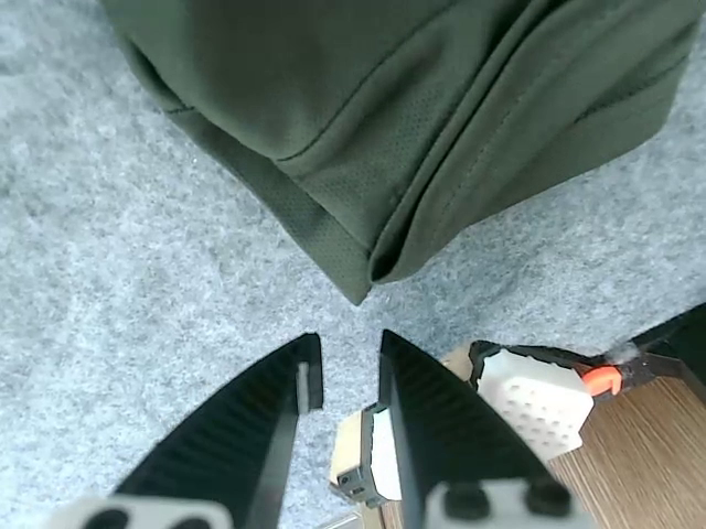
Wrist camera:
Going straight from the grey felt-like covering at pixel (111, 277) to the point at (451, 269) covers 11.2 cm.
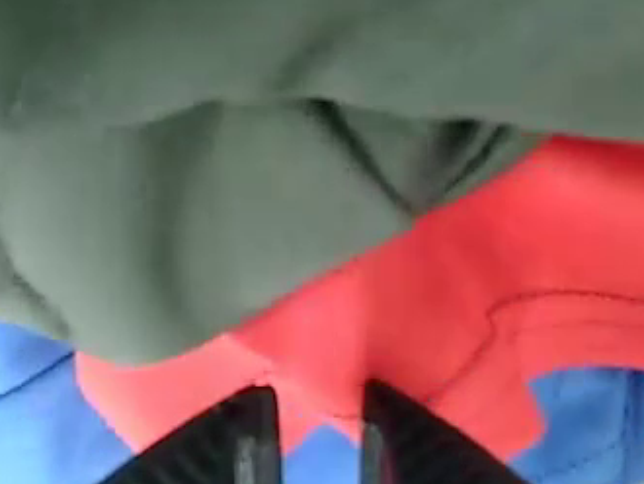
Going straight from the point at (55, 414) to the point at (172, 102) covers 8.6 cm.
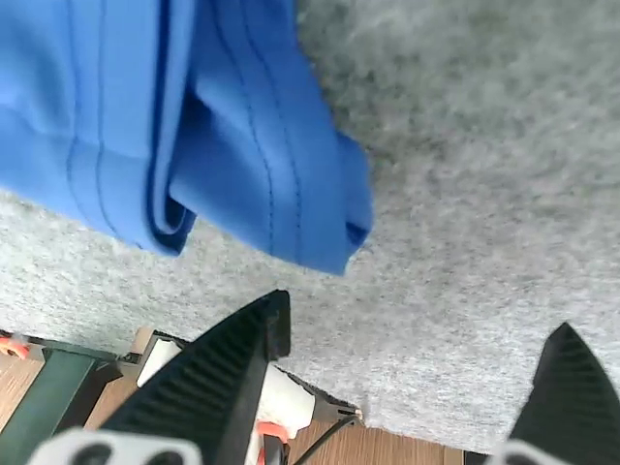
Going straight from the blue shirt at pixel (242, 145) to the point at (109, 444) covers 6.1 cm.
